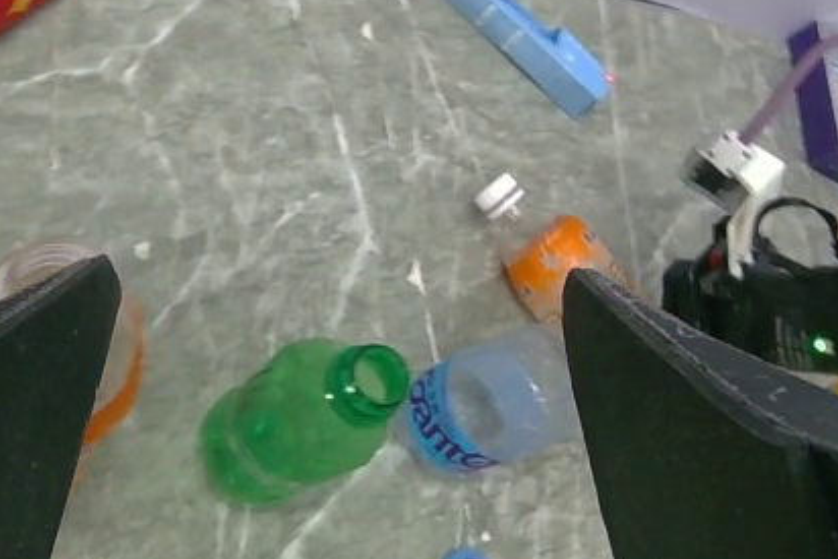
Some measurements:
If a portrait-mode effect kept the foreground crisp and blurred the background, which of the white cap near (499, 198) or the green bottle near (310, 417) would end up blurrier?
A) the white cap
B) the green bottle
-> A)
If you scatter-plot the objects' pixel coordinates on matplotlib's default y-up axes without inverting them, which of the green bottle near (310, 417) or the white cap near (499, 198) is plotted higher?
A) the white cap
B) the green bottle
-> B)
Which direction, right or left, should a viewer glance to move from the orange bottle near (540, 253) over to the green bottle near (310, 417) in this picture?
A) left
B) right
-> A)
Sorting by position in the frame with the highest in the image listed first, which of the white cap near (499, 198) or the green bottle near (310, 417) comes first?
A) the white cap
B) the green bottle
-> A)
